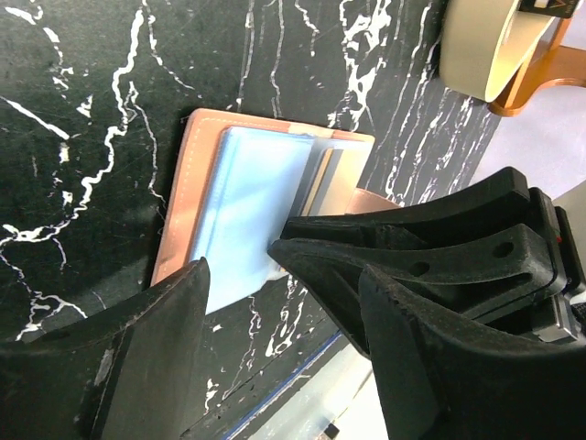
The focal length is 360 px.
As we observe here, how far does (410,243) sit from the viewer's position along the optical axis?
178 millimetres

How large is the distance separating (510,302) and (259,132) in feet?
0.392

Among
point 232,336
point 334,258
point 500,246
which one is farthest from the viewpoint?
point 232,336

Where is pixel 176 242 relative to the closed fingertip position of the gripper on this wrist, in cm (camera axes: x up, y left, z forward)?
(1.1, 4.4, 0.2)

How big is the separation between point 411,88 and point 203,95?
0.193 m

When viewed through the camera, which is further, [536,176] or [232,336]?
[536,176]

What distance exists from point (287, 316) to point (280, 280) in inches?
2.33

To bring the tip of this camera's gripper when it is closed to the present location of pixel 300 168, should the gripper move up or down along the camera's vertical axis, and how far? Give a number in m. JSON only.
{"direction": "up", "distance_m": 0.047}

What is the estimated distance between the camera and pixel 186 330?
0.387 ft

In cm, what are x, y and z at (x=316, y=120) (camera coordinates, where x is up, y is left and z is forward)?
(5.6, -1.6, 19.6)

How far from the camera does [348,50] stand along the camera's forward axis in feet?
0.616

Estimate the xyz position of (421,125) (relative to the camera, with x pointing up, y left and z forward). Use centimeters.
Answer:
(8.8, -12.2, 32.3)

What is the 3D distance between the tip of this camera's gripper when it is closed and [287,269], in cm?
4.9

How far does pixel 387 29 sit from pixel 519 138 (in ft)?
1.777

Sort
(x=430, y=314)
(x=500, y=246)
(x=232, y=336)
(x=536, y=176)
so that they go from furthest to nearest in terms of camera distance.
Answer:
(x=536, y=176), (x=232, y=336), (x=500, y=246), (x=430, y=314)

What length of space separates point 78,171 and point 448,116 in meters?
0.361

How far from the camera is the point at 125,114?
0.115 m

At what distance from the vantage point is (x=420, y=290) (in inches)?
5.90

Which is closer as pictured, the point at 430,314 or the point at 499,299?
the point at 430,314

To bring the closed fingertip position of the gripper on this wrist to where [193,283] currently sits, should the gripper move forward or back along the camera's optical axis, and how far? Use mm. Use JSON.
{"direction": "back", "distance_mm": 23}

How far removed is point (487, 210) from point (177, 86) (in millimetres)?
136

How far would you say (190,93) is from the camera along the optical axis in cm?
12.9

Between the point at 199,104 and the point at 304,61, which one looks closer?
the point at 199,104

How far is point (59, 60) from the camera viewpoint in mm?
94

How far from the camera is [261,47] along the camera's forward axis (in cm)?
14.3

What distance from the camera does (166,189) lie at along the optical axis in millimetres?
142

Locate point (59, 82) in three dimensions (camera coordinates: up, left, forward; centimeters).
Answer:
(3.8, 6.2, 9.7)
